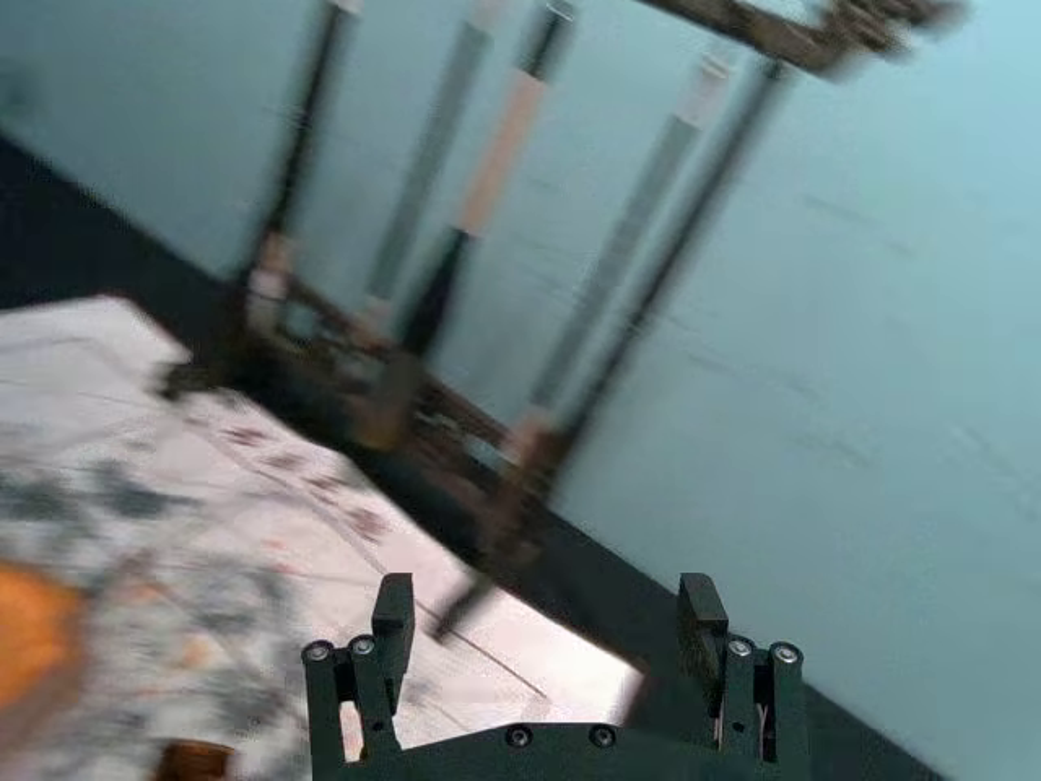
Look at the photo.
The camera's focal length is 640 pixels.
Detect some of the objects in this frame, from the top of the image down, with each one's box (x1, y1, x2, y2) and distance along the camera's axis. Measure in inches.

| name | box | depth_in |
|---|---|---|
| white printed cloth | [0, 298, 639, 781] | 13.5 |
| orange object | [0, 563, 83, 760] | 9.9 |

